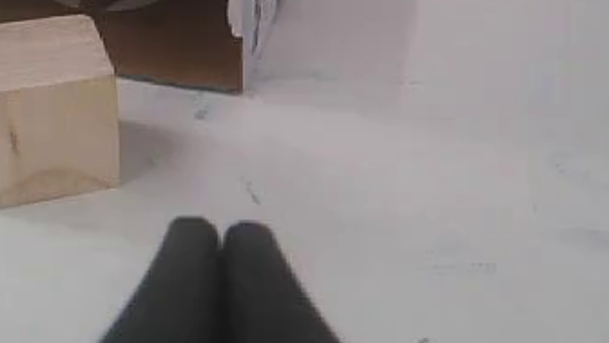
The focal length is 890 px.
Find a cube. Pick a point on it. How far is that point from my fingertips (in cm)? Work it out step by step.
Where the fingertips would meet: at (216, 288), depth: about 12.0 cm
Cube: at (44, 88), depth: about 37.4 cm
Ahead = object depth - fingertip depth = 37.4 - 12.0 = 25.4 cm
Right of the fingertips: about -7.3 cm
Down from the fingertips: about -1.6 cm
Total distance = sqrt(ahead^2 + right^2 + down^2) = sqrt(25.4^2 + (-7.3)^2 + (-1.6)^2) = 26.5 cm
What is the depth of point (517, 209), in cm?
40.3
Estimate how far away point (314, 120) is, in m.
0.460
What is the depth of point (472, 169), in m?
0.427
